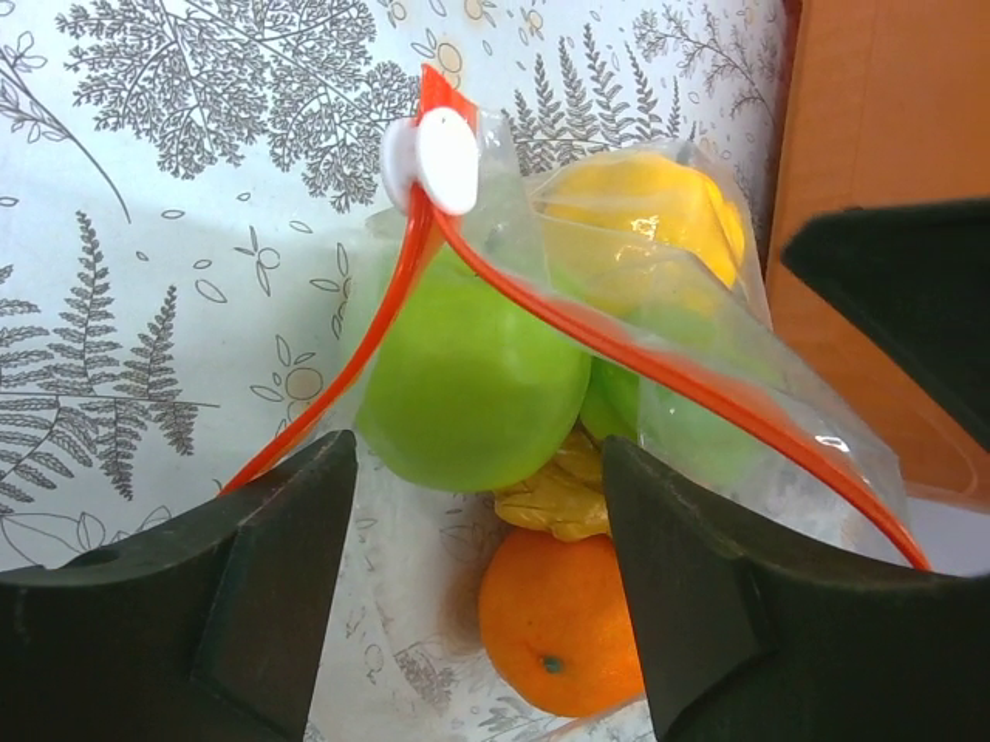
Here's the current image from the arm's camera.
Query: do i go right to grab the orange ball?
Result: Yes.
Query: How far forward until the jaws are level with the white slider at (452, 173)?
Result: 15mm.
Query: What is the lateral distance, with direction, from the gripper tips to the white slider at (452, 173)?
Result: 4mm left.
